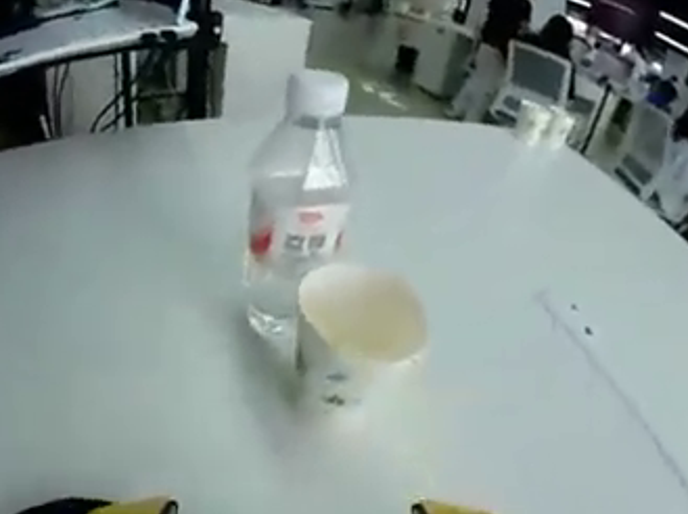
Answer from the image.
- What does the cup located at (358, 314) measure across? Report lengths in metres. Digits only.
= 0.065
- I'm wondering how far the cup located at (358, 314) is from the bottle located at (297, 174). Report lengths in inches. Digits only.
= 3.1
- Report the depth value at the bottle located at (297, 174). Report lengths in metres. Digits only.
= 0.224
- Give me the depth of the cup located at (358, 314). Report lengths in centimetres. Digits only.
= 22.5
